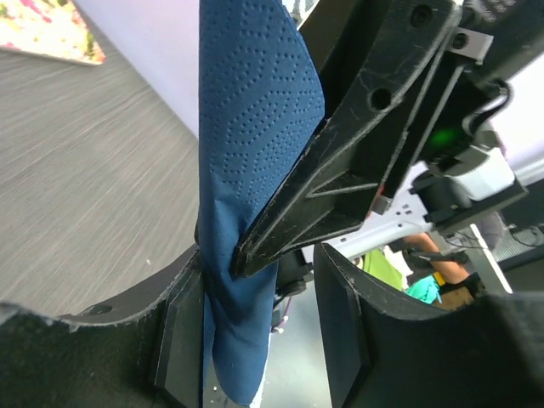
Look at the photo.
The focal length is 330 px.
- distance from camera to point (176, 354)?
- Approximately 3.2 in
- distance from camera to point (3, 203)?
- Approximately 13.9 in
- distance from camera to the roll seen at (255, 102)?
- Approximately 3.5 in
